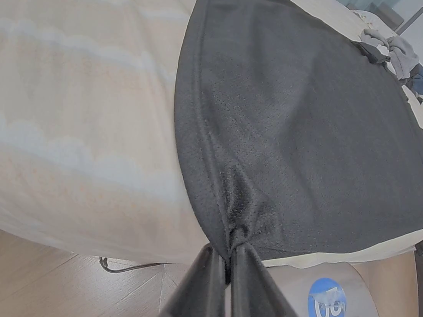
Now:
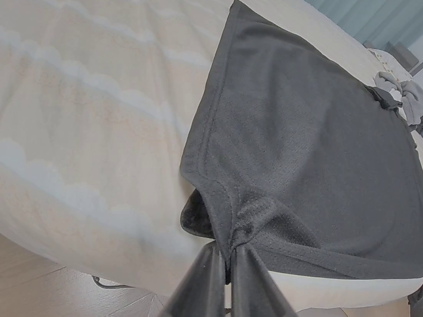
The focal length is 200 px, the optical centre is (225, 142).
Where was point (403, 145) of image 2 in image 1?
[394, 97]
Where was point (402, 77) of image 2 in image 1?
[388, 34]
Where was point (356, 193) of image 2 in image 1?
[353, 135]
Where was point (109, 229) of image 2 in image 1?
[97, 181]
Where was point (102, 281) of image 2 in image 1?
[110, 266]
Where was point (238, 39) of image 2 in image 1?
out of view
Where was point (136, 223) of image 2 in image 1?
[125, 170]
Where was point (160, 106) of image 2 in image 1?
[140, 57]
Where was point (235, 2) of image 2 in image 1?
out of view
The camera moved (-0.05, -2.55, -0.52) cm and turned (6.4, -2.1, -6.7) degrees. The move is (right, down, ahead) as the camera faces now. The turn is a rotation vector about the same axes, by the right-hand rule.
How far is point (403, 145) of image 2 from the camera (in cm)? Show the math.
Same point in image 1: (394, 97)
Lens distortion: too large to triangulate
Depth ≈ 36.8 cm
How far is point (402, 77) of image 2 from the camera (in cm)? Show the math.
Same point in image 1: (388, 34)
Lens distortion: too large to triangulate
Depth ≈ 91.8 cm
